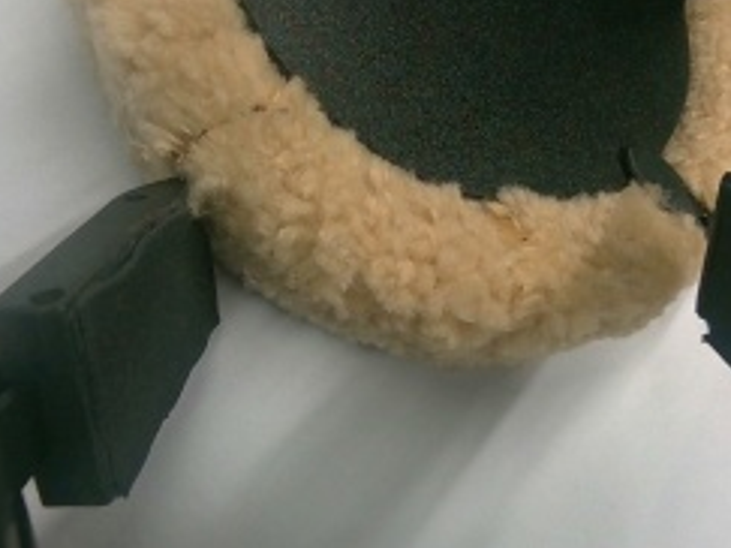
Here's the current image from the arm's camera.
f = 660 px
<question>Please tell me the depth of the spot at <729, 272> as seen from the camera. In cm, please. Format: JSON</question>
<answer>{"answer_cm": 8.5}</answer>
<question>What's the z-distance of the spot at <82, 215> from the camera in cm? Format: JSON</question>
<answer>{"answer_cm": 10.2}</answer>
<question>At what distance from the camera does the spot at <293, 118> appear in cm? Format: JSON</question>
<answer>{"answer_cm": 8.4}</answer>
